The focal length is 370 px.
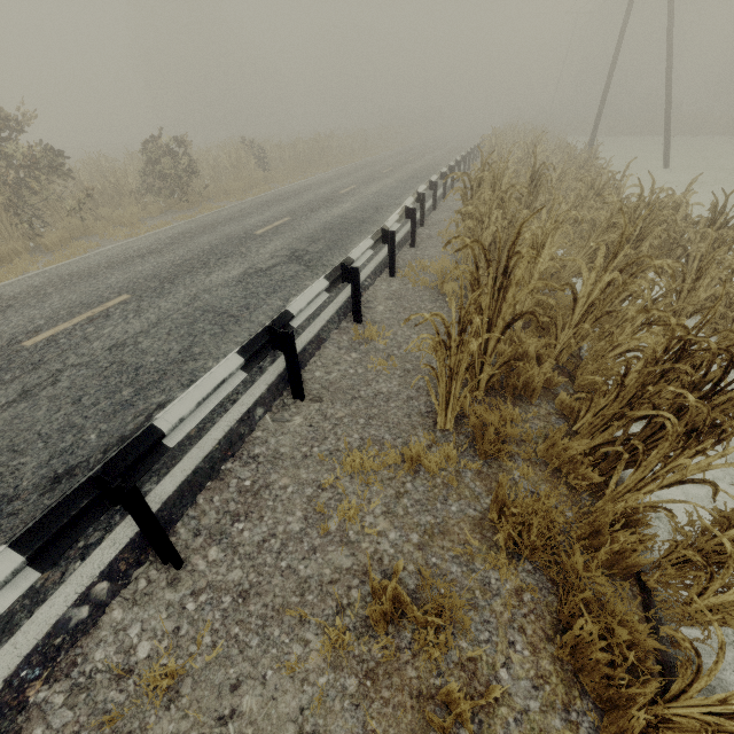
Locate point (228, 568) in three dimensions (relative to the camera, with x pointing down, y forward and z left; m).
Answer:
(1.50, 2.73, 1.03)

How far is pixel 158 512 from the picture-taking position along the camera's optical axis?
2998mm

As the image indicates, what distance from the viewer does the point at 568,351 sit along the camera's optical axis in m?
4.66

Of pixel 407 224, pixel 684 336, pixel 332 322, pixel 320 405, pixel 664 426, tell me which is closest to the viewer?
pixel 684 336

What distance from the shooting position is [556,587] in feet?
8.37

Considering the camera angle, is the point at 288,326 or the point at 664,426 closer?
the point at 664,426

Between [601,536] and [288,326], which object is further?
[288,326]

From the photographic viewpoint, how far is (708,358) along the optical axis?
2.66m

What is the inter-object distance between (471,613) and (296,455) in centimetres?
198

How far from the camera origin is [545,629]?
2.34 m

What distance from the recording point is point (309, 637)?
7.72 feet

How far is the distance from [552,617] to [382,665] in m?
1.14

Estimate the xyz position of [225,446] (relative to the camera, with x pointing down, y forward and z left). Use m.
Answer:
(0.78, 3.61, 1.39)

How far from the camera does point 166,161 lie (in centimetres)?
1344

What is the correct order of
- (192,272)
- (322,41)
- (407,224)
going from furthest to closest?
(322,41), (407,224), (192,272)

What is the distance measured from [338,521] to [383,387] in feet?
6.03

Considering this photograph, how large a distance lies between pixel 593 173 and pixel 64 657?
1381 cm

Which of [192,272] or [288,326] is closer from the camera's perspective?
[288,326]
